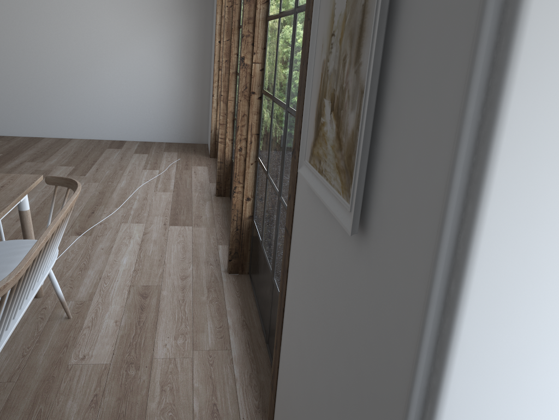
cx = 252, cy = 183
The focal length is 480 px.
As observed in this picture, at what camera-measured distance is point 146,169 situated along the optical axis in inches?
234

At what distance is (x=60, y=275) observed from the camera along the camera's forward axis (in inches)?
126

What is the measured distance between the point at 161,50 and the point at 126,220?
12.3 ft

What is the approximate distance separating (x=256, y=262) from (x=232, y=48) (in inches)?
94.9

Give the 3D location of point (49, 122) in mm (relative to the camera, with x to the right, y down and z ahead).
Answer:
(-3049, -924, 7283)

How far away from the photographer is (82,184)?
16.9ft

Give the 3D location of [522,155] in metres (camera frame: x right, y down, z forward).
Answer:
(0.29, -0.03, 0.52)

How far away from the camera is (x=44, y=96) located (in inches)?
282

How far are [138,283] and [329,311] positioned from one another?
2.36 m

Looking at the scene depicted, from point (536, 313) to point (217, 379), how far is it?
6.44ft

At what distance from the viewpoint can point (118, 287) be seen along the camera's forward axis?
309 centimetres

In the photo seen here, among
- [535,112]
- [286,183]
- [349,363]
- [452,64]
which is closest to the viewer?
[535,112]

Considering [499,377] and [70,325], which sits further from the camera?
[70,325]

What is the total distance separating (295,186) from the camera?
138 centimetres

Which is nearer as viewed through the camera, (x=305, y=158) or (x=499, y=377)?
(x=499, y=377)

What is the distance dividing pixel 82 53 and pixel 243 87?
16.0 feet

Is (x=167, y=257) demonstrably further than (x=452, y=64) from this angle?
Yes

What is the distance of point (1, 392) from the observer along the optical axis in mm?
2132

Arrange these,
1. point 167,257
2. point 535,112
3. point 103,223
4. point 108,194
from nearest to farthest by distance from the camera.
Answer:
point 535,112 → point 167,257 → point 103,223 → point 108,194

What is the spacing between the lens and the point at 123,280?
319 cm

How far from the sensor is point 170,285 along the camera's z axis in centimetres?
316

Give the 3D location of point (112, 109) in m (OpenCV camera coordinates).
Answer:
(-2.13, -1.14, 7.34)

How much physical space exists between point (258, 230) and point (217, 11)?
161 inches
